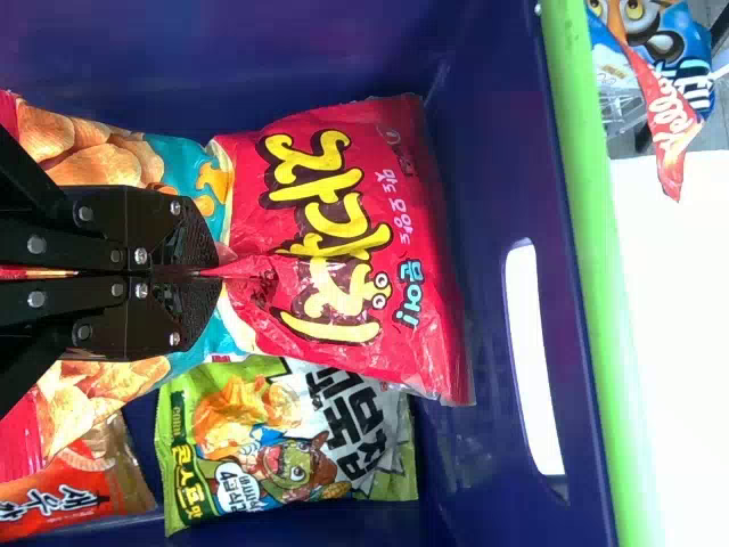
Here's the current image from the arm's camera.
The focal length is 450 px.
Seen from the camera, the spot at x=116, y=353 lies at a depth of 122 mm.
